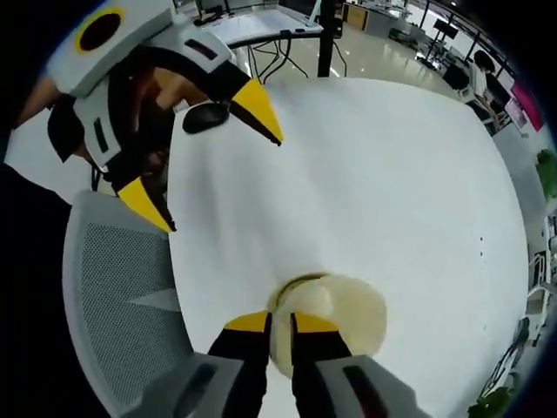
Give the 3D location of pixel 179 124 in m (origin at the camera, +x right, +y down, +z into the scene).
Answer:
(-0.222, -0.217, 0.318)

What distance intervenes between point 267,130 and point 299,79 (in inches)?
14.08

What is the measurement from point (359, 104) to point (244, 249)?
372 mm

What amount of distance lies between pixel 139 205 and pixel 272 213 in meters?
0.179

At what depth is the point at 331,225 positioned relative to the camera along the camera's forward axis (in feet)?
0.811

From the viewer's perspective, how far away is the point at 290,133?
289mm

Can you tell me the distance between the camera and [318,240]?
243 millimetres

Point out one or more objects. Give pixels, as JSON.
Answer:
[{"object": "mesh chair", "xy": [122, 288]}, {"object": "top paper cup", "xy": [345, 318]}]

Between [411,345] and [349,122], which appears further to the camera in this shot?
[349,122]

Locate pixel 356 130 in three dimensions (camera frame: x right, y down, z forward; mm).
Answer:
(142, -172, 287)

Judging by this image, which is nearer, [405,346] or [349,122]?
[405,346]

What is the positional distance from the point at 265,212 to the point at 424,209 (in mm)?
271

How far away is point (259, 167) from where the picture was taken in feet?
0.902

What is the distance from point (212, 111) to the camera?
292 millimetres

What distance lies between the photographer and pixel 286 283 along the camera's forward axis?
0.761 ft

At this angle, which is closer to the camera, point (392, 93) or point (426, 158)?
point (426, 158)

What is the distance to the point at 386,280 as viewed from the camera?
0.223 m

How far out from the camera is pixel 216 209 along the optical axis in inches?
10.32
